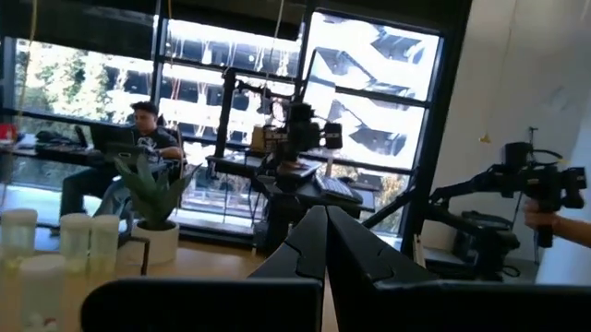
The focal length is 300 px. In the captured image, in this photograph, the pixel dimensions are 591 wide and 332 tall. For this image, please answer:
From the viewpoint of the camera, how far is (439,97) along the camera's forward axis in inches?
31.21

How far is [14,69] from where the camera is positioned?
2.872 meters

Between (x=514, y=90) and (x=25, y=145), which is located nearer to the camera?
(x=25, y=145)

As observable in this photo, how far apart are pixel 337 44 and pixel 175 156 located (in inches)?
79.13

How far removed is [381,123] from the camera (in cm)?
320.4

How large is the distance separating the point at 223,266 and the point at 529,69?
3.361 meters

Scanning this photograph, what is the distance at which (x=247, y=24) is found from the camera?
10.692 ft

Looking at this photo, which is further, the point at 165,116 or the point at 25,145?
the point at 165,116

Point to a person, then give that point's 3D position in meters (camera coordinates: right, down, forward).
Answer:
(143, 130), at (-1.297, -0.325, 2.496)

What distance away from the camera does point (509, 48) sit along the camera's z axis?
276.5cm

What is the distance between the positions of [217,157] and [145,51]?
8.017 feet

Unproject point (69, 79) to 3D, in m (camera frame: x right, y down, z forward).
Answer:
(-2.331, -0.913, 3.016)

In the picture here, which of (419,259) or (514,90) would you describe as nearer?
(419,259)

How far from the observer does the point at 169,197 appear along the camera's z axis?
65.5 cm

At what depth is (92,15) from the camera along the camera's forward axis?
3055 millimetres

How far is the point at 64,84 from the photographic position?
301.4cm

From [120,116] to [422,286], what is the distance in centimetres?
364.8

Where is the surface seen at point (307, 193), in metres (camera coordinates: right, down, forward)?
(0.039, 0.105, 1.308)
